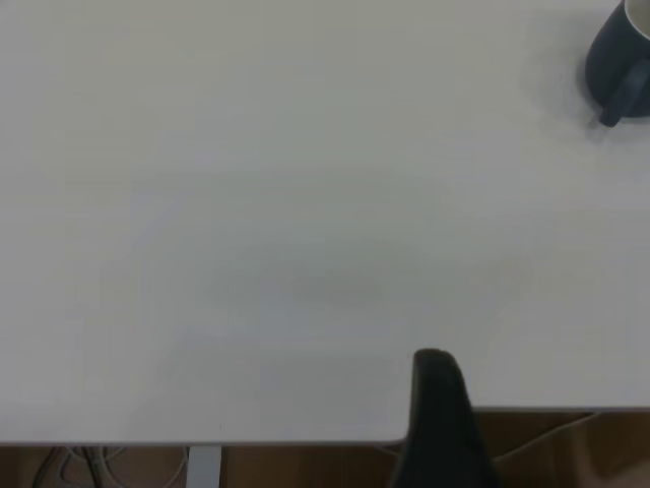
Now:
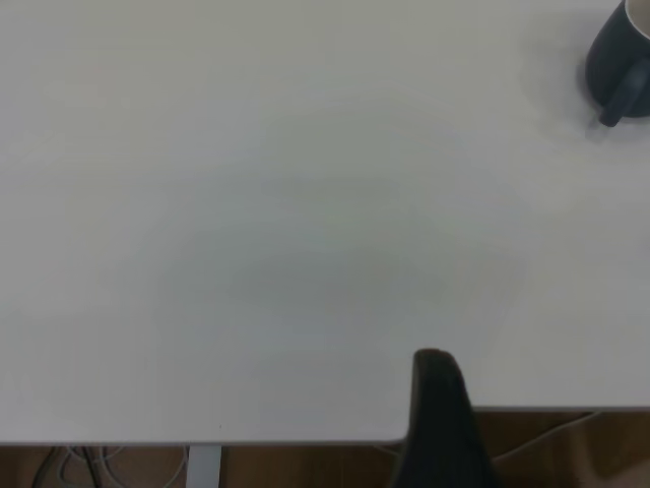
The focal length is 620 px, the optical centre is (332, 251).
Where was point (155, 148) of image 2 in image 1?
[155, 149]
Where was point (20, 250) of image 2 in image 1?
[20, 250]
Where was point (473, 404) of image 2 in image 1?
[473, 404]
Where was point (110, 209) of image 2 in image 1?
[109, 210]
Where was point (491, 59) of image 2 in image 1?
[490, 59]
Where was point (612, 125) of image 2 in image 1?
[612, 126]
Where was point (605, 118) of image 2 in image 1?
[605, 118]
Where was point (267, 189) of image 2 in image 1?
[267, 189]
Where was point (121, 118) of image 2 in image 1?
[120, 118]
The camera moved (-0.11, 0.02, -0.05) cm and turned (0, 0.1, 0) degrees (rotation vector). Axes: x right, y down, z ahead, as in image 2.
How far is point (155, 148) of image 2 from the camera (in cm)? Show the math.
In image 1: (155, 149)
Lens distortion: small
With the camera's turn undone = (155, 149) rotated by (0, -0.1, 0) degrees = (154, 149)
Disparity in x = 154 − 155 = -1 px, too small to triangulate
Estimated depth ≈ 55.4 cm
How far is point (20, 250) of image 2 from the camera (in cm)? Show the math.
In image 1: (20, 250)
Lens distortion: small
With the camera's turn undone = (20, 250) rotated by (0, -0.1, 0) degrees = (19, 250)
Disparity in x = 19 − 20 = -1 px, too small to triangulate
Estimated depth ≈ 51.4 cm
